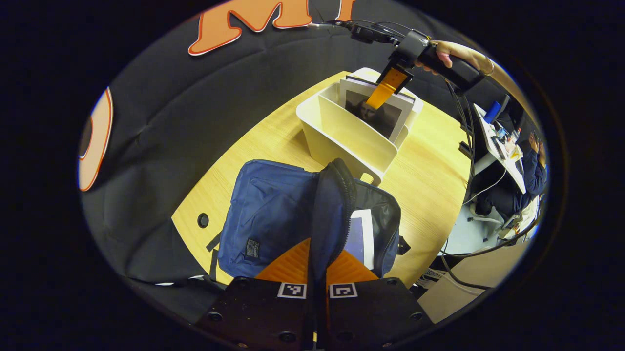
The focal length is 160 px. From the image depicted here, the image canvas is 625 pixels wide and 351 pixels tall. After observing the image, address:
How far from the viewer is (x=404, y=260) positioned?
0.991 ft

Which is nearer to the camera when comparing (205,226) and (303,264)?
(303,264)

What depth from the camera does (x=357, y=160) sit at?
284mm

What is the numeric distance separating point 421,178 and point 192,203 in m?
0.757

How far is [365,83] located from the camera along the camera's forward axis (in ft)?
0.854

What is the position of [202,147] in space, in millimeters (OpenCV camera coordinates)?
(-331, -108, 383)

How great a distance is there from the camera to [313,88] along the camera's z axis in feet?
1.881

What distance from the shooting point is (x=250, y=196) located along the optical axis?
0.335 meters

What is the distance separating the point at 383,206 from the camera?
1.058 feet

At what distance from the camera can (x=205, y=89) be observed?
240mm

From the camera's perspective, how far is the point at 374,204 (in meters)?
0.329

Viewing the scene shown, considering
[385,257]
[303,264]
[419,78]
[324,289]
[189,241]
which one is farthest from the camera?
[419,78]

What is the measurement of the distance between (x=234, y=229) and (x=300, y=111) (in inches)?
12.84

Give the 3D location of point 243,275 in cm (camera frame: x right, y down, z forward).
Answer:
(-14.1, 22.5, 24.0)

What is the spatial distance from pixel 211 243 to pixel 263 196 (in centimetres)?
27.1

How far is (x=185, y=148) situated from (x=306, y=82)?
521 mm

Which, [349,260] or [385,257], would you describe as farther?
[385,257]

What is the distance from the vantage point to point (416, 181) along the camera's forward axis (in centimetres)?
38.4

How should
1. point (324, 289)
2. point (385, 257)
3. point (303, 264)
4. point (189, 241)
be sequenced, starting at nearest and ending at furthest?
point (324, 289) → point (303, 264) → point (385, 257) → point (189, 241)

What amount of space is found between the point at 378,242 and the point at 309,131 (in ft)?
1.041

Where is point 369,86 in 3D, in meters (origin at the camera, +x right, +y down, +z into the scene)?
(0.119, -0.216, 0.252)

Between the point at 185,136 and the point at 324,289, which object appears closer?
the point at 324,289

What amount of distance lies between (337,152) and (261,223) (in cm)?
22.8
